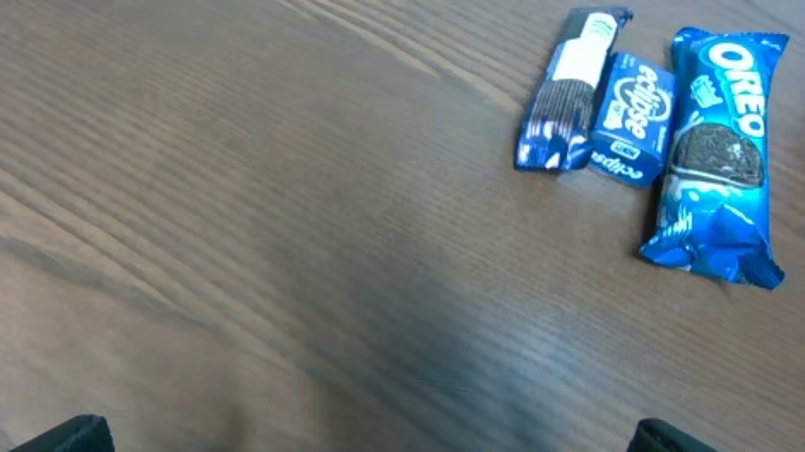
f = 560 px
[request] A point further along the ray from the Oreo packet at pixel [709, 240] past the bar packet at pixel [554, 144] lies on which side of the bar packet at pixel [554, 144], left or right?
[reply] Left
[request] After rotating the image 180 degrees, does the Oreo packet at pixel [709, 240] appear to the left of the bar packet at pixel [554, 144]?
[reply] Yes
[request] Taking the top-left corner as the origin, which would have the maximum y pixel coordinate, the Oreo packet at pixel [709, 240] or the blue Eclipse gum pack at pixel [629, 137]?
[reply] The Oreo packet
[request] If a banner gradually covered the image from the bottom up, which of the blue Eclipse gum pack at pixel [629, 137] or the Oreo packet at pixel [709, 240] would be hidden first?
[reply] The Oreo packet
